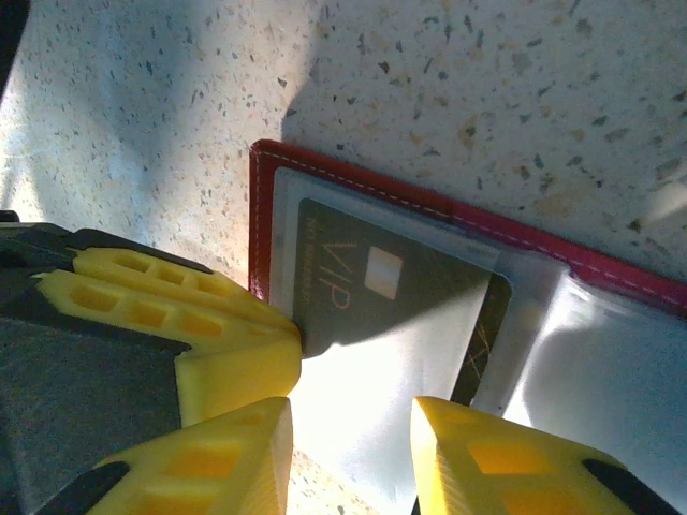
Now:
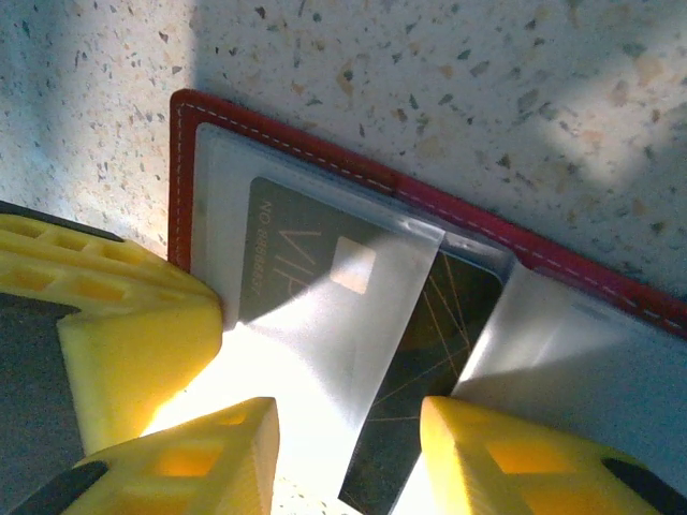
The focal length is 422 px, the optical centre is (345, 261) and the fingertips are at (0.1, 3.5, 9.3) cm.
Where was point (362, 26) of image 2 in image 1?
[490, 86]
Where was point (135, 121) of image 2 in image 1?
[244, 155]
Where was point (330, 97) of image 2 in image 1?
[448, 149]
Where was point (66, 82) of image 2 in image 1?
[180, 116]
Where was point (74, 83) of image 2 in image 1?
[188, 117]
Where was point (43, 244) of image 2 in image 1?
[151, 278]
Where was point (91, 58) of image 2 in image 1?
[208, 97]
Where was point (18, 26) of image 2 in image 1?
[142, 65]
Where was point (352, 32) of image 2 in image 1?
[479, 92]
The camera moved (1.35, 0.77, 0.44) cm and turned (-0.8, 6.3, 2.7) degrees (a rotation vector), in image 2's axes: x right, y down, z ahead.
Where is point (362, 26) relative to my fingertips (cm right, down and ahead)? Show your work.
Match in image 1: (490, 86)
Lens distortion: small
Without the rotation = (490, 86) rotated by (0.8, -6.3, -2.7) degrees = (432, 79)
Disparity in x = 432 − 362 = 70 px
Pixels from centre = 432 − 345 = 87 px
Depth = (focal length × move right − pixels from centre × move ahead) ÷ disparity = (422 × 1.35 − 87 × 0.44) ÷ 70 = (569.7 − 38.28) ÷ 70 = 531.42 ÷ 70 = 7.6 cm
Right of the camera = (x − centre x) × depth ÷ focal length = (362 − 345) × 7.6 ÷ 422 = 0.3 cm
Down from the camera = (y − centre y) × depth ÷ focal length = (26 − 261) × 7.6 ÷ 422 = -4.2 cm
From the fingertips = (right, down, depth) − fingertips = (0.3, -4.2, 7.6) − (0.1, 3.5, 9.3) = (0.2, -7.7, -1.7) cm
If I closed now, would that point be between the fingertips? no
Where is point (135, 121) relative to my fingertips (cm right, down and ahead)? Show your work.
Match in image 1: (244, 155)
Lens distortion: small
Without the rotation = (244, 155) rotated by (0.8, -6.3, -2.7) degrees = (188, 151)
Disparity in x = 188 − 135 = 53 px
Pixels from centre = 188 − 345 = -157 px
Depth = (focal length × move right − pixels from centre × move ahead) ÷ disparity = (422 × 1.35 − (-157) × 0.44) ÷ 53 = (569.7 − (-69.08)) ÷ 53 = 638.78 ÷ 53 = 12.1 cm
Right of the camera = (x − centre x) × depth ÷ focal length = (135 − 345) × 12.1 ÷ 422 = -6.0 cm
Down from the camera = (y − centre y) × depth ÷ focal length = (121 − 261) × 12.1 ÷ 422 = -4.0 cm
From the fingertips = (right, down, depth) − fingertips = (-6.0, -4.0, 12.1) − (0.1, 3.5, 9.3) = (-6.1, -7.5, 2.8) cm
If I closed now, would that point be between the fingertips? no
